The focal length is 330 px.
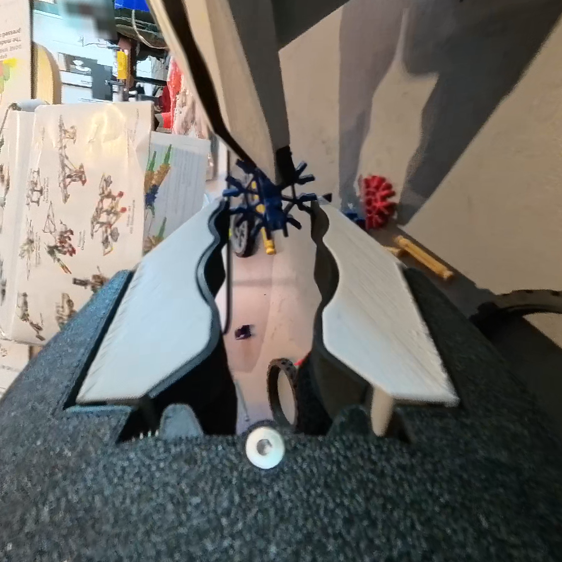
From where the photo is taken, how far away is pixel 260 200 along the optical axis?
129 millimetres

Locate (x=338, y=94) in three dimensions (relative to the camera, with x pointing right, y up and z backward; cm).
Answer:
(2.9, 9.6, -15.9)

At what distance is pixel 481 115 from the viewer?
0.324ft

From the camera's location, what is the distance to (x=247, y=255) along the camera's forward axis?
0.913 feet

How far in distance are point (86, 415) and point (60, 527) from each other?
0.018 meters

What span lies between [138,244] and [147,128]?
0.071m

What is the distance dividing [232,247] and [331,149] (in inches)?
6.72

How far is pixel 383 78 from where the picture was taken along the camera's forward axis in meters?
0.131

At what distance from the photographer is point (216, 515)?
0.162 feet

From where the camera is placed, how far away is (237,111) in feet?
0.304

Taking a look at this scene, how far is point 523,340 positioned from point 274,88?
98mm

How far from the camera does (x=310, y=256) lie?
193 millimetres

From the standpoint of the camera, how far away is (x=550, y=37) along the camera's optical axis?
0.080 metres

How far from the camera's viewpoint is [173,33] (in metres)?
0.107

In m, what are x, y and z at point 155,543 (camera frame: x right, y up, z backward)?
(-0.016, -0.032, -0.047)

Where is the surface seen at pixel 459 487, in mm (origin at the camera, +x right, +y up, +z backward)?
(25, -28, -52)

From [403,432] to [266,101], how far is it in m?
0.085

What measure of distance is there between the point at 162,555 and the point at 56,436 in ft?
0.092
